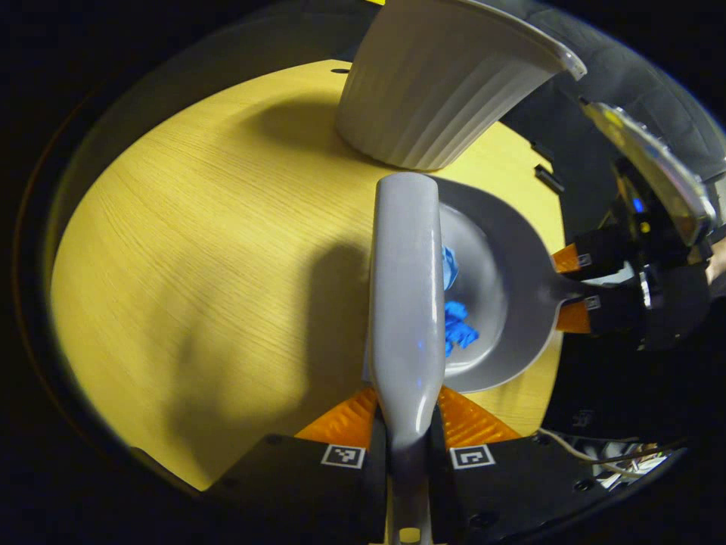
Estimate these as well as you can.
the dustpan at (510, 303) ↔ the small grey broom at (407, 287) distance (cm): 16
deeper of pixel (318, 160) and the dustpan at (510, 303): pixel (318, 160)
the small grey broom at (407, 287) depth (cm): 11
